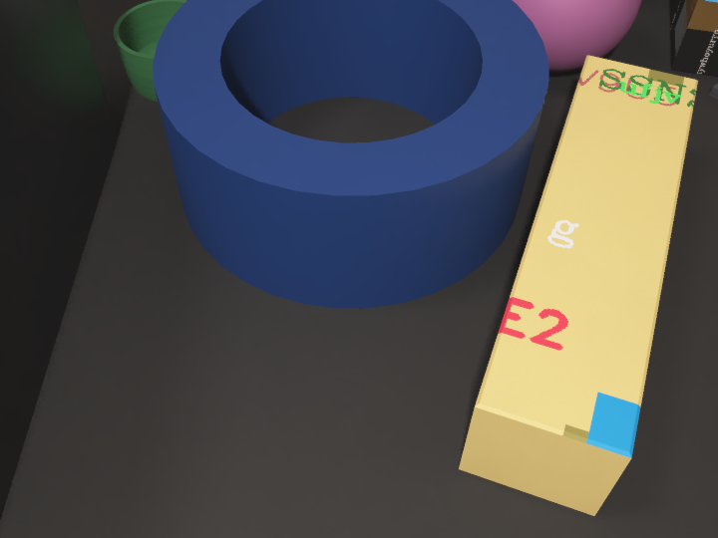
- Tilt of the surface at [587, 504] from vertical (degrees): 0
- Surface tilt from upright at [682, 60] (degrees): 0
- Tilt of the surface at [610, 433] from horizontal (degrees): 0
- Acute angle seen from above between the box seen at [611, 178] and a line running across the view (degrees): 70
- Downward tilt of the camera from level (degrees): 52
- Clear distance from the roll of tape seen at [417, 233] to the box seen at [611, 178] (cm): 0.7
